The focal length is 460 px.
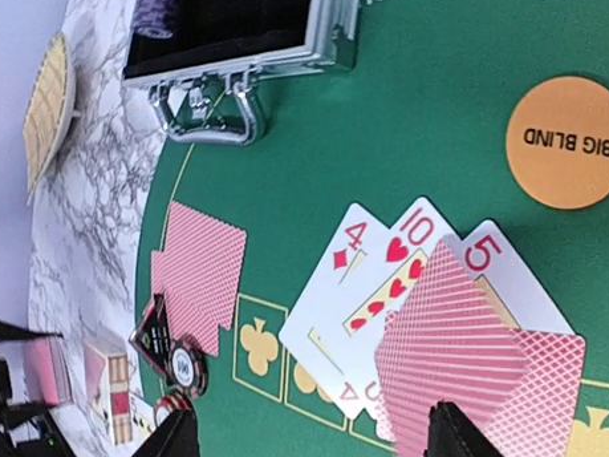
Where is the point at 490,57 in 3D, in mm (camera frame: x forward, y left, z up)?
(167, -76, 69)

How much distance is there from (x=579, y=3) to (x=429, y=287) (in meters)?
0.13

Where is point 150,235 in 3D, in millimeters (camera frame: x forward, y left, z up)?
(344, 120, -7)

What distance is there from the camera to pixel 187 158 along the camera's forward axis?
0.31 m

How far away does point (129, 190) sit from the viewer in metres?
0.38

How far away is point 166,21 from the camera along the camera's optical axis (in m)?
0.30

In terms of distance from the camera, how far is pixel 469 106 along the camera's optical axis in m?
0.17

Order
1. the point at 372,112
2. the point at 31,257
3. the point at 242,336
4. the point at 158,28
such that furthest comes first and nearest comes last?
the point at 31,257, the point at 158,28, the point at 242,336, the point at 372,112

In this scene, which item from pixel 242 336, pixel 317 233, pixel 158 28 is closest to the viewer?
pixel 317 233

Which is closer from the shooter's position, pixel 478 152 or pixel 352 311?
pixel 478 152

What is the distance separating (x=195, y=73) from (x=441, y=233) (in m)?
0.17

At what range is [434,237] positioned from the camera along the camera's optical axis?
0.609ft

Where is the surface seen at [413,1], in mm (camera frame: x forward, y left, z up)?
(191, -51, 105)

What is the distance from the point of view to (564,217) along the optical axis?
149mm

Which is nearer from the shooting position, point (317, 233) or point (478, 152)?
point (478, 152)

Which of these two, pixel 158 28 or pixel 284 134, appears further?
pixel 158 28

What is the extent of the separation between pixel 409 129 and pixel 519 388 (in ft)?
0.39

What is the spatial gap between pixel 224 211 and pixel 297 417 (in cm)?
13.0

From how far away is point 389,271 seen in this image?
0.20 metres

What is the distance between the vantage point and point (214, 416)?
11.38 inches

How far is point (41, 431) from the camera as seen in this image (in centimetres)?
57.6

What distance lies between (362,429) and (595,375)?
113 millimetres

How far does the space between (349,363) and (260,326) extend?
64 millimetres
